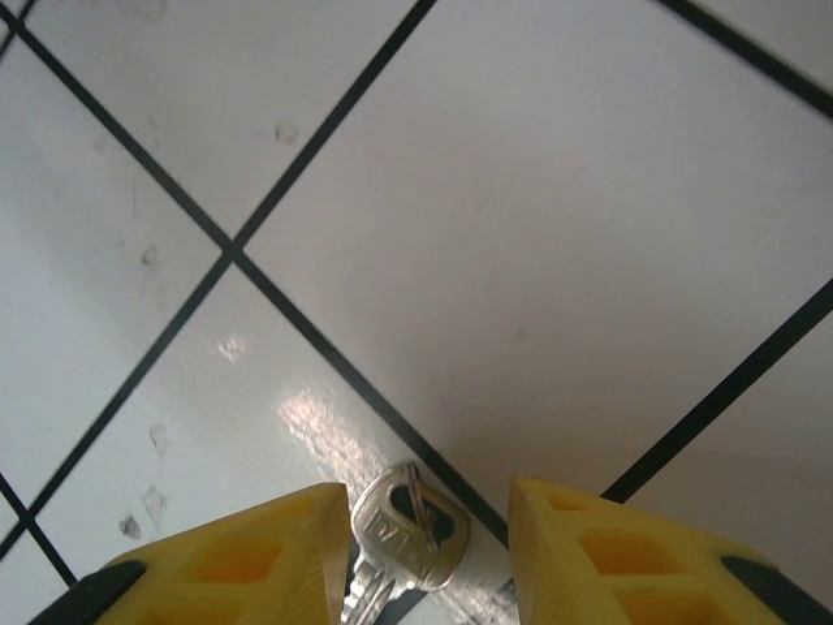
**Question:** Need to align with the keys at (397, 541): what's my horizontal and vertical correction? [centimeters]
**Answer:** 0.6 cm left and 2.0 cm down

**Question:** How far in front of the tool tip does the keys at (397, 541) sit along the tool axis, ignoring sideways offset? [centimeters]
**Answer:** 1.0 cm

